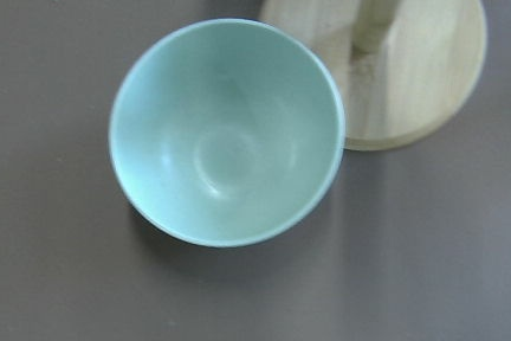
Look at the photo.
Operator: The blue cup at 227,127: how wide in inches? Just the number.
Robot: 5.5
